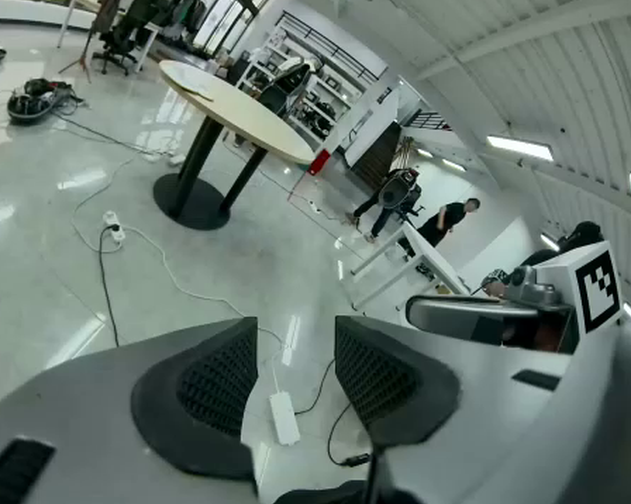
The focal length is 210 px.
What's the z-distance of the point at (x=179, y=128) from the camera in feet? Digits only.
5.6
What's the straight distance from the point at (x=341, y=217) over to the point at (x=179, y=128) in feet? Digits only.
8.2
I'd like the distance from the camera to the point at (x=341, y=217). Give it in feet. Digits only.
10.7
Say the depth of the point at (x=304, y=349). Give it in feet. Digits only.
4.0
Say the depth of the point at (x=359, y=289). Give it in feet. Digits only.
7.1
Camera distance of the point at (x=464, y=57) in feet? Digits only.
5.3
What distance is there between the point at (x=359, y=289) and the point at (x=304, y=349) in feet? Digits only.
3.5
